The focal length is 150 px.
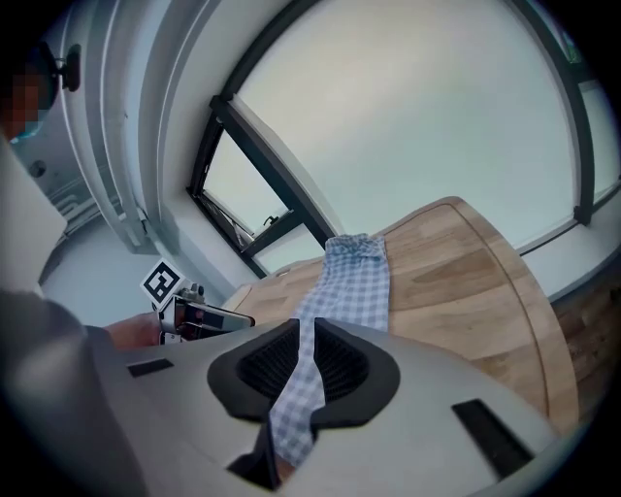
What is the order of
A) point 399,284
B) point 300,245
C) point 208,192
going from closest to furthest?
point 399,284, point 300,245, point 208,192

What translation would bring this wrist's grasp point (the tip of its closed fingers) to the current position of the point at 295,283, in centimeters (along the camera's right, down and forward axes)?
(-3.2, 7.6, 38.8)

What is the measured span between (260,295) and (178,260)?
1595mm

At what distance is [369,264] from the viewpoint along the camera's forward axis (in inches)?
12.19

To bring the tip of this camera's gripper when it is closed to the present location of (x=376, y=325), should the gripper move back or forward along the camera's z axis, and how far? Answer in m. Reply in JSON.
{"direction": "forward", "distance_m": 0.077}

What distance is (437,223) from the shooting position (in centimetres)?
25.5

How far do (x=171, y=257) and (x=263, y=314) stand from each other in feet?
5.725

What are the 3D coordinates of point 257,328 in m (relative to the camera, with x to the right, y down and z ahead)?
(-0.032, 0.053, 0.085)

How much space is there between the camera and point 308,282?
1.450 ft

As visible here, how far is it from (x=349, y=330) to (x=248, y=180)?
1165mm

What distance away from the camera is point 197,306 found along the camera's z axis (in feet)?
0.612

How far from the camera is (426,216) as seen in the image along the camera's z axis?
297 mm

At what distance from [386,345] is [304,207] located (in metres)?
0.755

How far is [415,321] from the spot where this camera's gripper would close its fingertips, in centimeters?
16.3

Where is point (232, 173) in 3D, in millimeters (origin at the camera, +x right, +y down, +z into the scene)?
(-578, -570, 1005)

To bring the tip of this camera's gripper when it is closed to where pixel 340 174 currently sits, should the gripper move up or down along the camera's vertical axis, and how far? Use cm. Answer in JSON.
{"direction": "up", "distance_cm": 41.9}

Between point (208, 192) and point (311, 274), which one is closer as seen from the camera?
point (311, 274)

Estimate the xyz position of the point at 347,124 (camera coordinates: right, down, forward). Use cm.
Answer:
(18.5, -54.8, 53.8)

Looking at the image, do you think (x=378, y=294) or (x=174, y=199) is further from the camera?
(x=174, y=199)

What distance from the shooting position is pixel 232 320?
0.202 metres

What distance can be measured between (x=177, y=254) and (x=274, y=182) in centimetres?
167.8

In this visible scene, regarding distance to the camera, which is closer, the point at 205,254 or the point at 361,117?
the point at 361,117

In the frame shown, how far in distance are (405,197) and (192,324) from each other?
86.5 centimetres

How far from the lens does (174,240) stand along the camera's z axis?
4.873 feet

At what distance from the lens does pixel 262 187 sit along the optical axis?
1015mm

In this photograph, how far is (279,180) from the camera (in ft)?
2.395

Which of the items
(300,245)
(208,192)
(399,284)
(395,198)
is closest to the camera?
(399,284)
